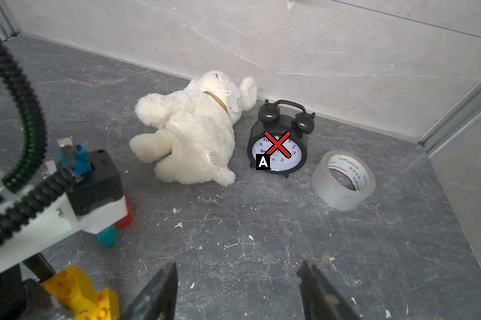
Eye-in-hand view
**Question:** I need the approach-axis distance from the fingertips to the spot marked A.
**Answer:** 25.5 centimetres

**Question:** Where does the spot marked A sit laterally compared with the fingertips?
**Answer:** Right by 5.5 centimetres

